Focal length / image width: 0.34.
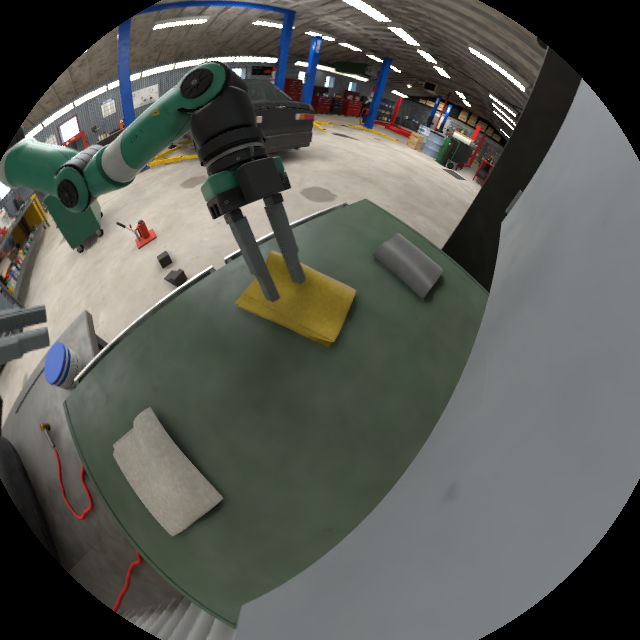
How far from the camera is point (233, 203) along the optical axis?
16.3cm

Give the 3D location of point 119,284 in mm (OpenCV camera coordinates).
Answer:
(-1702, -301, 1246)

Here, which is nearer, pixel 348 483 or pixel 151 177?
pixel 348 483

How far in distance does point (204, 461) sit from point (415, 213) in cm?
298.8

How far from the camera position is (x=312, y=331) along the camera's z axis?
0.804ft

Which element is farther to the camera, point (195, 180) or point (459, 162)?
point (459, 162)

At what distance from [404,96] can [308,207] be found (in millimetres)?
17849

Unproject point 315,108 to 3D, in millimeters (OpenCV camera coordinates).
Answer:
(-208, -9770, 6508)

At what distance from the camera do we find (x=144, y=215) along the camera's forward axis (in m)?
1.711

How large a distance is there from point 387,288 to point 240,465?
11.60 inches

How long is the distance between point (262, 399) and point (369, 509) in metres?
0.167

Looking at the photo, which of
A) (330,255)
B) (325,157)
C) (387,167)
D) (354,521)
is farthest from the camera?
(387,167)

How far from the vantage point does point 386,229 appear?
0.387 metres

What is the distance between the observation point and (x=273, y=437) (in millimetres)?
188

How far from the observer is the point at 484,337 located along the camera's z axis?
3.08 inches

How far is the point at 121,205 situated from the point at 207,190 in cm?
354.1

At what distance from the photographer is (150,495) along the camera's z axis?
0.119m

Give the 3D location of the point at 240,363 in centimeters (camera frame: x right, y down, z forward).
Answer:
(-8.7, 4.7, 22.1)

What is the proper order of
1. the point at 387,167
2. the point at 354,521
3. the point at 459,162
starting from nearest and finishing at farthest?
1. the point at 354,521
2. the point at 387,167
3. the point at 459,162

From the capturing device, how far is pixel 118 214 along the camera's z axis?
5.603 ft

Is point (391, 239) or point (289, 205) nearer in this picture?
point (391, 239)

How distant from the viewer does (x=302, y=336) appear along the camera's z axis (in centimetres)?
24.8

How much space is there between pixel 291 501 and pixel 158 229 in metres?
2.420
